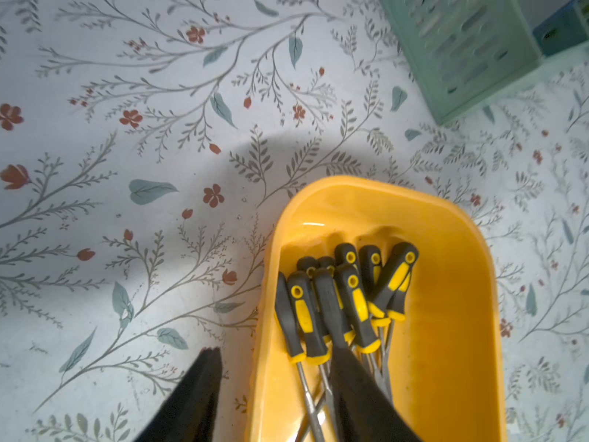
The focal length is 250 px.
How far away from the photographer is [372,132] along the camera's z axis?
246mm

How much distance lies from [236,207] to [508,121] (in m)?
0.341

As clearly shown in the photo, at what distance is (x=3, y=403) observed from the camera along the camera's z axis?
12.5cm

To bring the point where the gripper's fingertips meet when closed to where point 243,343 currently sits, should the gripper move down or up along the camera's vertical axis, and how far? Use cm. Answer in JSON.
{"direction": "down", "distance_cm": 3.2}

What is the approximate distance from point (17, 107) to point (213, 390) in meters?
0.209

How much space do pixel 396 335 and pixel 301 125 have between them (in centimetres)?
18.7

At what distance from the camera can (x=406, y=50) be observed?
0.274 m

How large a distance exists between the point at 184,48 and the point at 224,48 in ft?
0.105

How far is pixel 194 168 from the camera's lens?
0.182 meters

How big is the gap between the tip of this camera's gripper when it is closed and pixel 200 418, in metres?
0.031

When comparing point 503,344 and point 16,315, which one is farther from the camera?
point 503,344

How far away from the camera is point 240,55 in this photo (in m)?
0.209

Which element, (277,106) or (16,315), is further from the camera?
(277,106)

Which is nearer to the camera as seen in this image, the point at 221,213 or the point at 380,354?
the point at 221,213

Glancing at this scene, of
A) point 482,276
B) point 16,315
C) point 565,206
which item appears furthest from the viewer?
point 565,206

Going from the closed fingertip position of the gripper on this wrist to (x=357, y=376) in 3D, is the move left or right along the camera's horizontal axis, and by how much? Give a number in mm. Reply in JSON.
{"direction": "right", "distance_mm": 28}

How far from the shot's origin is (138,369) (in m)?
0.150

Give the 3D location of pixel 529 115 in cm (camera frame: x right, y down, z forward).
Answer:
(28.8, -12.2, 33.4)

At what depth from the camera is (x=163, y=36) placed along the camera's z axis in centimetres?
18.8

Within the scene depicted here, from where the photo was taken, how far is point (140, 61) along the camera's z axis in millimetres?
179

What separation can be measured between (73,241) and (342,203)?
7.26 inches

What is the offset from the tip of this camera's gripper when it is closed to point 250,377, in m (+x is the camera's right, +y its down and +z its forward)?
(-0.023, 0.053, 0.078)

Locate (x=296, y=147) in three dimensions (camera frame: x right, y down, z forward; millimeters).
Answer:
(1, -59, 215)

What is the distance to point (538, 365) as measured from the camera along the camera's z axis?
10.65 inches

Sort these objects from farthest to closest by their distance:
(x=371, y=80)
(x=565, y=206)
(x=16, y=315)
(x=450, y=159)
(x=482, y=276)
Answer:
1. (x=565, y=206)
2. (x=450, y=159)
3. (x=371, y=80)
4. (x=482, y=276)
5. (x=16, y=315)

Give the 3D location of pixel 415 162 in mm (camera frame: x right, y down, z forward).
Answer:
(118, -54, 258)

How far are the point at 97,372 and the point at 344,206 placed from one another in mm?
194
